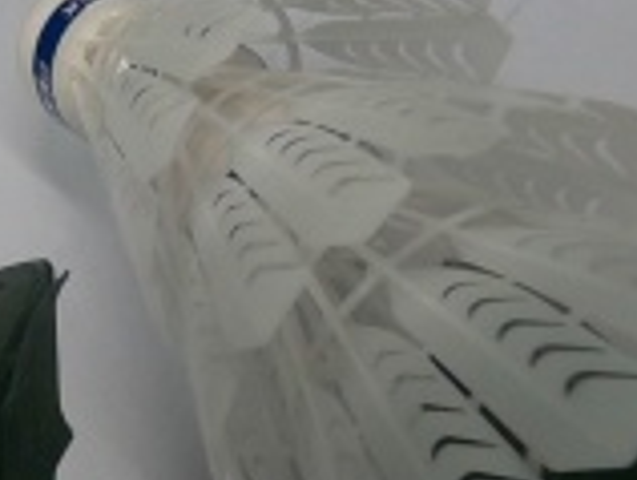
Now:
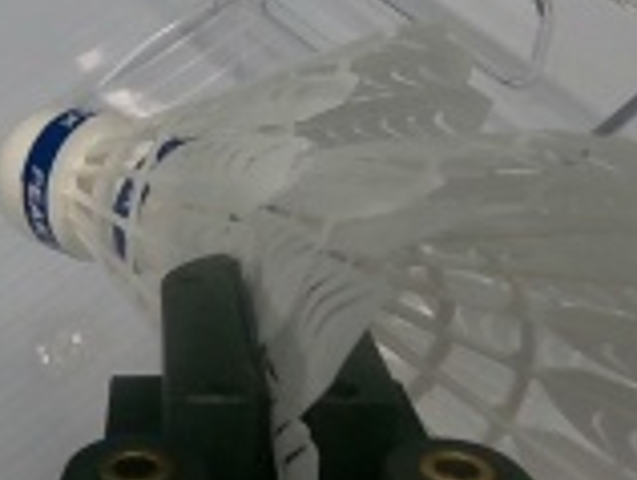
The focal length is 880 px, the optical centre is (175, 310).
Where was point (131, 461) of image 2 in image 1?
on the gripper
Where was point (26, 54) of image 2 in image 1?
out of view
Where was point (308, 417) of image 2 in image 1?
on the gripper
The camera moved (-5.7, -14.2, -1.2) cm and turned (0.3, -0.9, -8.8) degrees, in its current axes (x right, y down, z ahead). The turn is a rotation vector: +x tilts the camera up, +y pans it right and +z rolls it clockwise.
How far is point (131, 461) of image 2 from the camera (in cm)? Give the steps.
In image 1: it moves with the camera, so can't triangulate
Depth by eye ≈ 7.5 cm
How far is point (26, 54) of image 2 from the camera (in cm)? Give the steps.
In image 1: out of view, so can't triangulate
Depth by eye ≈ 30.7 cm
